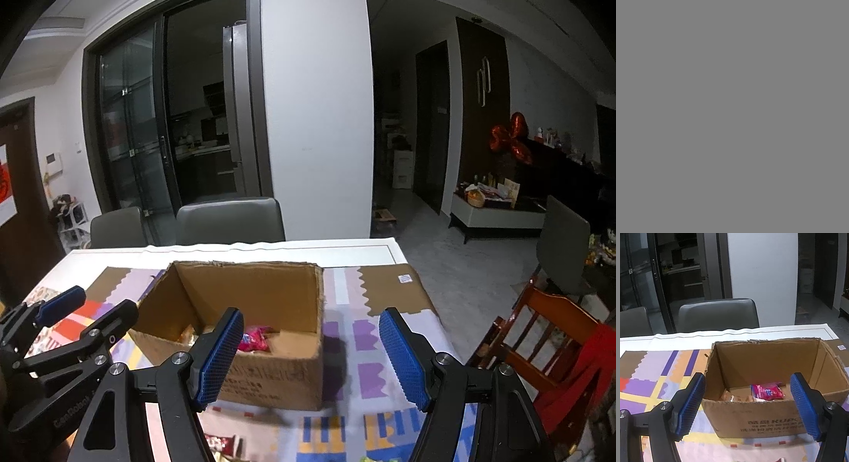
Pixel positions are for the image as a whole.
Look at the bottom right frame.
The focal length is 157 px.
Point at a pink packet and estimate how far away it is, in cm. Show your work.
Pixel: (766, 392)
Edges: (752, 393), (782, 391)
Size in pixels = √((782 - 752)² + (393 - 391)²) = 30 px
Actual size ≈ 7.0 cm
Distance = focal length × actual size / size in pixels = 157 × 7.0 / 30 = 36.6 cm
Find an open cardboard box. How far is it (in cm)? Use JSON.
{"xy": [775, 362], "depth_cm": 34.1}
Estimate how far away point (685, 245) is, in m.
2.940
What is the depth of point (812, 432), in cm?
6.9
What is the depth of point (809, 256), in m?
3.035
